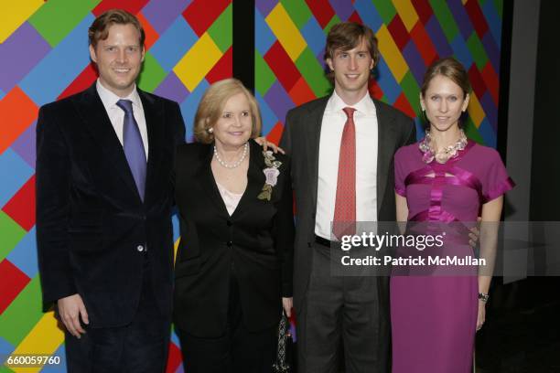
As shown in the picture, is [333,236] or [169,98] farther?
[169,98]

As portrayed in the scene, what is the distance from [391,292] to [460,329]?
338 millimetres

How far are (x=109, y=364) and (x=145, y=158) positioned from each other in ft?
2.77

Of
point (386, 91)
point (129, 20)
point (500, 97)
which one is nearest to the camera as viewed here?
point (129, 20)

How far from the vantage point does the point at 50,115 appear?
210 centimetres

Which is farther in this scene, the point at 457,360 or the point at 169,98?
the point at 169,98

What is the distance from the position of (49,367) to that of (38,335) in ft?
0.66

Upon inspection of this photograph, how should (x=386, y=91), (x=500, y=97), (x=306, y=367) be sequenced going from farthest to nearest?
1. (x=500, y=97)
2. (x=386, y=91)
3. (x=306, y=367)

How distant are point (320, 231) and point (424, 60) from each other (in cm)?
238

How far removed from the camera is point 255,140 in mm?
2467

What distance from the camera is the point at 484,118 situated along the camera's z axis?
502 centimetres

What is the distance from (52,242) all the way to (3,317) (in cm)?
83

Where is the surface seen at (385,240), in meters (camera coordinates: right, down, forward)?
(0.49, 0.25, 2.57)

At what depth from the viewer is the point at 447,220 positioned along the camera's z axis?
7.65 ft

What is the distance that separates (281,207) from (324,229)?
1.02 ft

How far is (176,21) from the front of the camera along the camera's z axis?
3.03 meters

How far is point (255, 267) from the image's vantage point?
2.25 meters

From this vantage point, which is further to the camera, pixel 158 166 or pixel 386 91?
pixel 386 91

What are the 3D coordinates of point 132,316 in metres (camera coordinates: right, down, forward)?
(-0.59, 0.52, 2.21)

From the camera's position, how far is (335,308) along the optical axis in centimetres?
258

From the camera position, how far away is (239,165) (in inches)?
91.4

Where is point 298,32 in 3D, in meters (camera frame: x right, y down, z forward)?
(0.12, -1.00, 3.57)

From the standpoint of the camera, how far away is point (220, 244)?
221 cm
